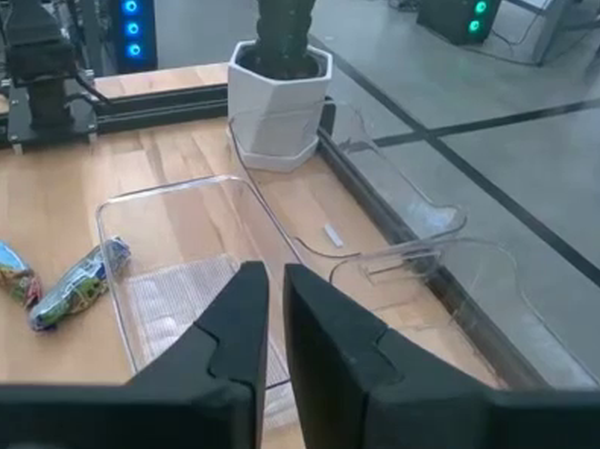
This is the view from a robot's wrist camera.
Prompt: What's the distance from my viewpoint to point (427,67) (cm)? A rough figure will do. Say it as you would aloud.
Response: Three hundred fifty centimetres

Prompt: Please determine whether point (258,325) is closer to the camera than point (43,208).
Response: Yes

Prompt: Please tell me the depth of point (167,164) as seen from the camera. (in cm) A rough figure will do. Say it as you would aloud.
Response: Seventy centimetres

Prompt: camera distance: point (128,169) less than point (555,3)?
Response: Yes

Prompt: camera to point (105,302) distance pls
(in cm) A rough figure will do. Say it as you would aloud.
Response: Fifty centimetres

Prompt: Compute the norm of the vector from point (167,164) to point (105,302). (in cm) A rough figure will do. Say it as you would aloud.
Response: Twenty-six centimetres

